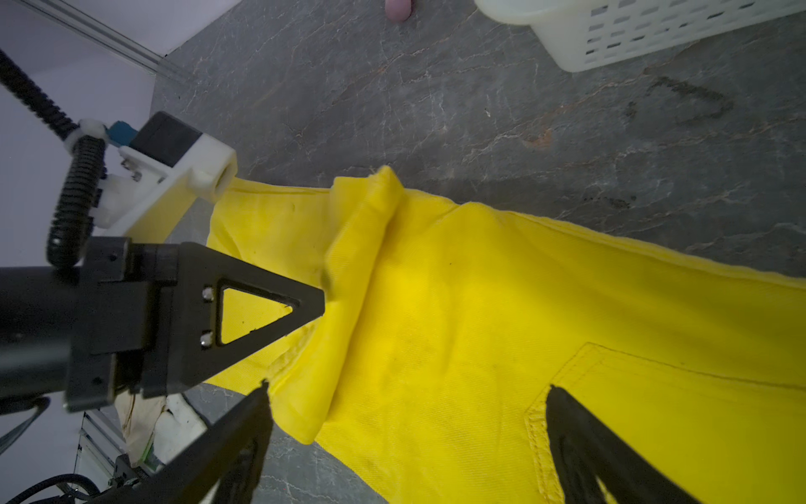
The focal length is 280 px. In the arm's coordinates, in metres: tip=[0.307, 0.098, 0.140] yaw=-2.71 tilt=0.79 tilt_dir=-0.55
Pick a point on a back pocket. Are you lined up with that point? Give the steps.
Back pocket: at (675, 414)
Where the gripper would land if it went straight down: (485, 354)
Gap right in the picture ≈ 0.095 m
Gap up in the picture ≈ -0.019 m
Picture right, in the arm's axes = (cos(yaw), sin(yaw)) = (cos(-2.71), sin(-2.71)) = (-0.908, -0.418)
Picture up, in the arm's axes = (-sin(yaw), cos(yaw)) = (0.418, -0.908)
Move = gap right × picture right + gap up × picture up = 0.095 × (-0.908, -0.418) + (-0.019) × (0.418, -0.908) = (-0.094, -0.022) m
Target = tip + move = (0.307, 0.098) + (-0.094, -0.022) = (0.213, 0.076) m
Distance to move = √((-0.094)² + (-0.022)²) = 0.097 m
Lined up (within 0.02 m)? 0.097 ≥ 0.02, so no
